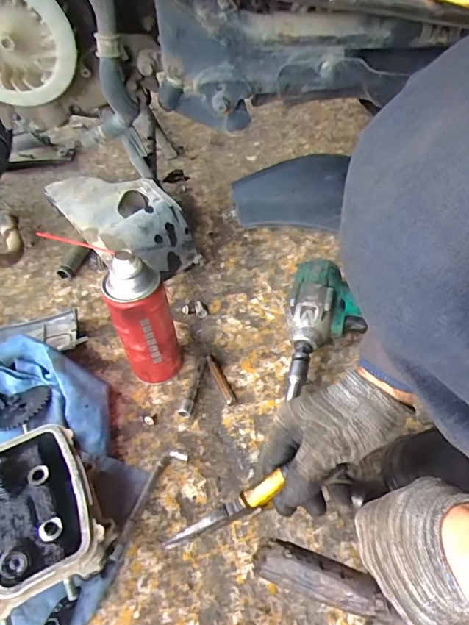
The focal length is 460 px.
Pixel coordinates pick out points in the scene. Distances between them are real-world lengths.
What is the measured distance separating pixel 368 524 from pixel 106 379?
0.331m

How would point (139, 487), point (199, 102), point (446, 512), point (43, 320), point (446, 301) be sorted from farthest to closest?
point (43, 320) → point (199, 102) → point (139, 487) → point (446, 512) → point (446, 301)

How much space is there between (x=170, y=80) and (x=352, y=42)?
0.653ft

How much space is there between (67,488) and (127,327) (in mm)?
157

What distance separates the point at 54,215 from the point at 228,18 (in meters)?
0.451

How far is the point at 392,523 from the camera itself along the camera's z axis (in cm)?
33.1

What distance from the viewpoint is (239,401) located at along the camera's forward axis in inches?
20.24

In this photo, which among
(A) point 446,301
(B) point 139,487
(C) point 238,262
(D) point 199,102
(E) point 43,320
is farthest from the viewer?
(C) point 238,262

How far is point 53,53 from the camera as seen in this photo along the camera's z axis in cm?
47.8

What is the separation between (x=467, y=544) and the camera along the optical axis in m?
0.290

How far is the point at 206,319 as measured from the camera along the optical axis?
1.974 ft

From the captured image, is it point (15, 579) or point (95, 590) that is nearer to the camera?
point (15, 579)

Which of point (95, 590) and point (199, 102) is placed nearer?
point (95, 590)

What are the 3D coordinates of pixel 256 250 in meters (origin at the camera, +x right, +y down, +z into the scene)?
(0.034, -0.094, 0.692)

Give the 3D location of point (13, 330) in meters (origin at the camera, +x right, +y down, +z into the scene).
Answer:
(-0.282, 0.023, 0.582)

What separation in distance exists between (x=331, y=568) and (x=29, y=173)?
817 millimetres

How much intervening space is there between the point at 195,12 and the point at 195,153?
454mm

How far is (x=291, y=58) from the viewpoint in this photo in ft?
1.589

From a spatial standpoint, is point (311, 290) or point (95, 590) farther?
point (311, 290)

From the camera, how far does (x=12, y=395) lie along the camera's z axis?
52.2cm

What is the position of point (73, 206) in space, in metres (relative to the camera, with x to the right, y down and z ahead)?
(-0.235, -0.156, 0.669)

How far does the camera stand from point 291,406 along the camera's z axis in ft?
1.224

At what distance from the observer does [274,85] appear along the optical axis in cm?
50.0
